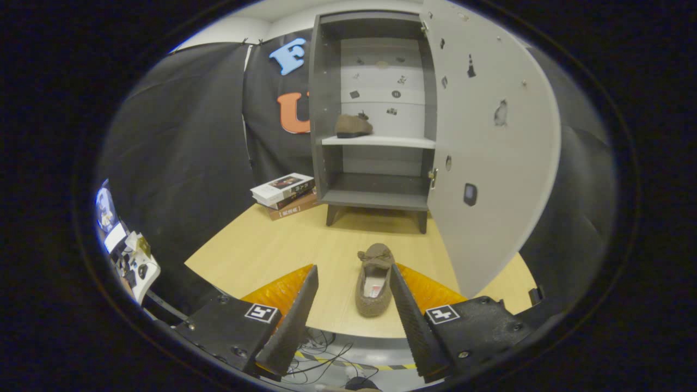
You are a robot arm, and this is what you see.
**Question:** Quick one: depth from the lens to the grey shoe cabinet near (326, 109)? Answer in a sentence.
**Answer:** Relative to the camera, the grey shoe cabinet near (326, 109) sits at a depth of 20.7 inches.

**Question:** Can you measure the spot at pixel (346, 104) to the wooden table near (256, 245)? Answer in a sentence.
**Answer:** A string stretched from the spot at pixel (346, 104) to the wooden table near (256, 245) would measure 28.7 inches.

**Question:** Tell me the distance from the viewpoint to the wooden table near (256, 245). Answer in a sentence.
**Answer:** The wooden table near (256, 245) appears at a camera distance of 20.4 inches.

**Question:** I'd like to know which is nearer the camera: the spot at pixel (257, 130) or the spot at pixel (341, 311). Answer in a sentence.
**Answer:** Looking at the spot at pixel (257, 130) and the spot at pixel (341, 311), what sits nearer the lens is the spot at pixel (341, 311).

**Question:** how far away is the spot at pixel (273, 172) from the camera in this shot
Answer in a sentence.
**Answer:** The range from the camera to the spot at pixel (273, 172) is 41.3 inches.

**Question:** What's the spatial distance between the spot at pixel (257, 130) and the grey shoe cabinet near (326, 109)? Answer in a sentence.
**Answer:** The spot at pixel (257, 130) and the grey shoe cabinet near (326, 109) are 26.0 inches apart.

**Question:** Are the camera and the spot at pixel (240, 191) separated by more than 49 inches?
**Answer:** no

